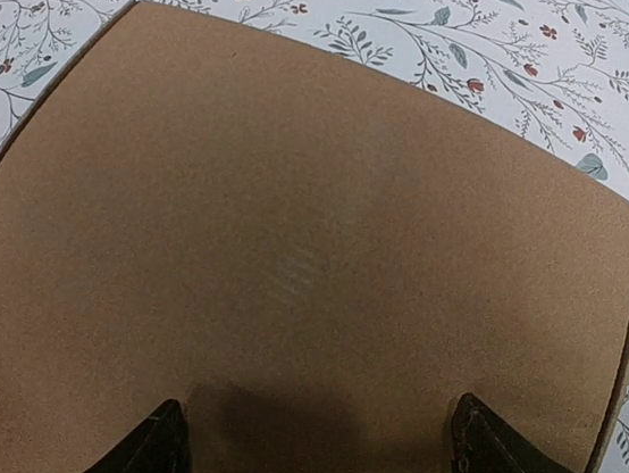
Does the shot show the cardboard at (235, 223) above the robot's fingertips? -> Yes.
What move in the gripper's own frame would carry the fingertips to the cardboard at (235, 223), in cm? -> The fingertips need to go 2.6 cm to the left, 3.6 cm up and 4.7 cm forward.
